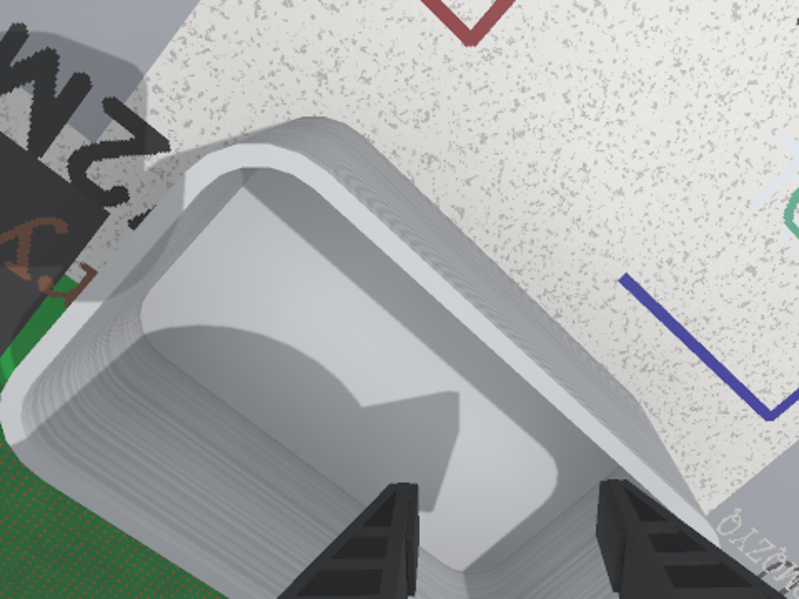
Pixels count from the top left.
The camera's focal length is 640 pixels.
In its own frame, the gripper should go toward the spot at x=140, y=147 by 9 cm to the left and 6 cm up.
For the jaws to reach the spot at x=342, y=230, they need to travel 4 cm to the left, 4 cm up and 6 cm forward.
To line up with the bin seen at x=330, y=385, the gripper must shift left.
